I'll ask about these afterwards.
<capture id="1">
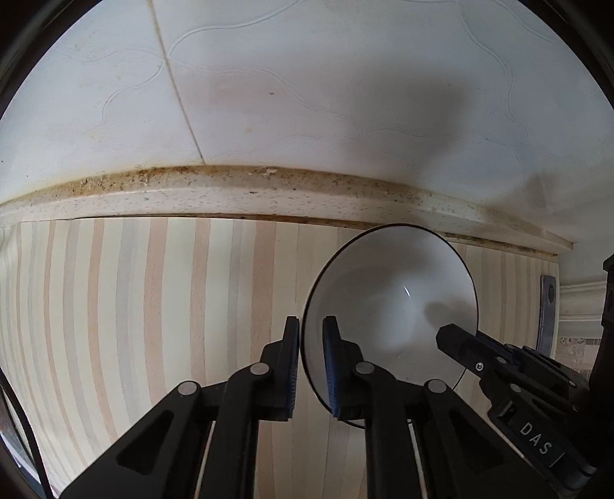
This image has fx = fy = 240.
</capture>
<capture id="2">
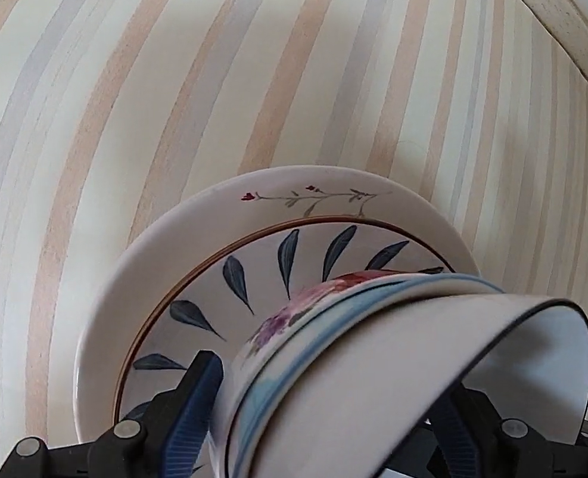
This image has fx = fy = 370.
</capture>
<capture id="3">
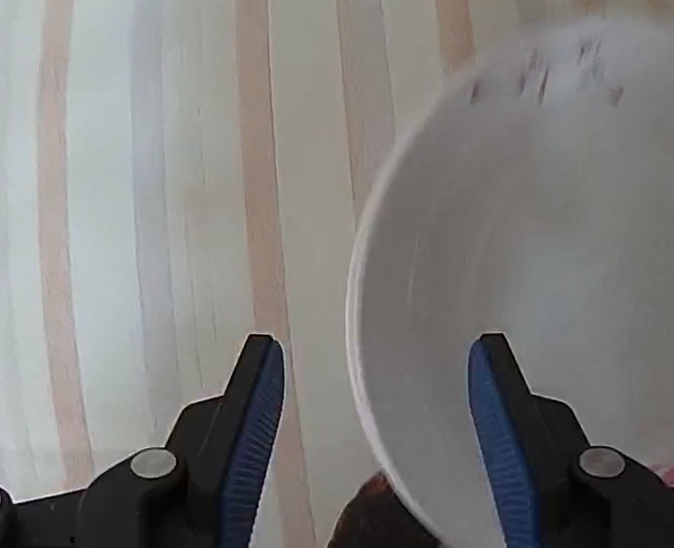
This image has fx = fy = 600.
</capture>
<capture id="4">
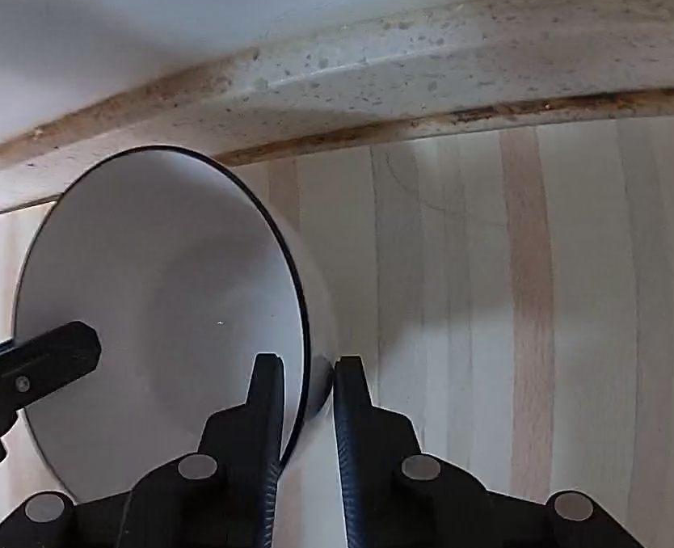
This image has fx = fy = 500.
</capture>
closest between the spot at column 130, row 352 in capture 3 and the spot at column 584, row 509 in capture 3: the spot at column 584, row 509 in capture 3
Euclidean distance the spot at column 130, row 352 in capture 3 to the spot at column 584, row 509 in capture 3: 19.6cm
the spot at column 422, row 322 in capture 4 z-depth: 15.7cm
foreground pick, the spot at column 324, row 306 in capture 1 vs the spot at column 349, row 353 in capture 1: the spot at column 349, row 353 in capture 1
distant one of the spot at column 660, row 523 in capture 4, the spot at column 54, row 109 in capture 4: the spot at column 54, row 109 in capture 4
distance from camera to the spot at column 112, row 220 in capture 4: 14.5cm
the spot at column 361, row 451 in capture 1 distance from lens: 17.6cm
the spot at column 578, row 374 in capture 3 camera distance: 24.1cm
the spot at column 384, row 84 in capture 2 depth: 21.1cm
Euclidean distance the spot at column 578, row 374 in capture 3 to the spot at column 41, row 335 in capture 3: 22.7cm
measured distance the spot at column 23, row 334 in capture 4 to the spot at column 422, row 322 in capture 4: 13.5cm
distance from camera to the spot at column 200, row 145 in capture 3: 23.0cm
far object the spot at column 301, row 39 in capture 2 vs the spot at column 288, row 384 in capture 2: the spot at column 301, row 39 in capture 2
